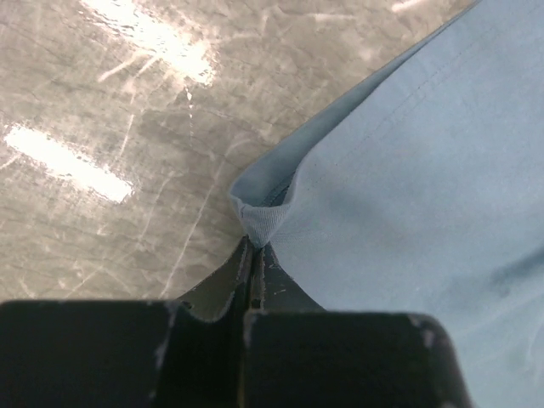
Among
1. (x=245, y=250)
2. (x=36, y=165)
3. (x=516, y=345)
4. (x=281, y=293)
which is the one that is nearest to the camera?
(x=281, y=293)

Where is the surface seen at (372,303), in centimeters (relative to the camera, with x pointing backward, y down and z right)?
(-20.9, 6.1, 6.4)

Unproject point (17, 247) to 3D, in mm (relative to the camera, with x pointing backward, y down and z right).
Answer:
(-158, 20, -122)

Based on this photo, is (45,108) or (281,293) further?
(45,108)

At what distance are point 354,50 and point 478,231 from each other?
0.452ft

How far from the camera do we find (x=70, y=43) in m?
0.141

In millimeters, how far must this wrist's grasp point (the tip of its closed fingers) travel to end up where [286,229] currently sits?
37

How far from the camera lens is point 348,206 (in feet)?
0.618

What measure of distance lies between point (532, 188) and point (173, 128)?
221mm

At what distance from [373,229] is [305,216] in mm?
43

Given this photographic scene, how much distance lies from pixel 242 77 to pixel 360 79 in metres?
0.064

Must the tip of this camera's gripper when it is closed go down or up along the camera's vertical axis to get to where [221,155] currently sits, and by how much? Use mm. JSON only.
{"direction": "up", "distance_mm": 43}

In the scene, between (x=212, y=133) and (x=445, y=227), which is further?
(x=445, y=227)

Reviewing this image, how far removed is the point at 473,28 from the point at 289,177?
0.132 meters

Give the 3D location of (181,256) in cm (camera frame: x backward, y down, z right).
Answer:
(-18.0, 2.7, -4.8)

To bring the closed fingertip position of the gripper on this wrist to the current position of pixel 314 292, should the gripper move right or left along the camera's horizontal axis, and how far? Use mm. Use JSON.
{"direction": "right", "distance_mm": 32}

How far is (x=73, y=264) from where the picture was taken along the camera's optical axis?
0.167m

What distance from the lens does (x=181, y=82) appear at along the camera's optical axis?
0.513 feet

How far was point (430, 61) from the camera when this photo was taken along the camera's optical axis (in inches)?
7.21

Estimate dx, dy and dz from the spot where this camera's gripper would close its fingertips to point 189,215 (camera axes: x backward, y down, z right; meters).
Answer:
(-0.026, -0.013, -0.037)

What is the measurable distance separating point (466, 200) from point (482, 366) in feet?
0.476

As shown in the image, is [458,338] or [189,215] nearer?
[189,215]

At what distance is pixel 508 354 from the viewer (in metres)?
0.257

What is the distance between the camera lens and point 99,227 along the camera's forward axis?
165 millimetres

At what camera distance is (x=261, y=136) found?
0.173m

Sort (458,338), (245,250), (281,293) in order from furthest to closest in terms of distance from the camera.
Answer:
(458,338)
(245,250)
(281,293)

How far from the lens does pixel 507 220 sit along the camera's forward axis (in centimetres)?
21.3
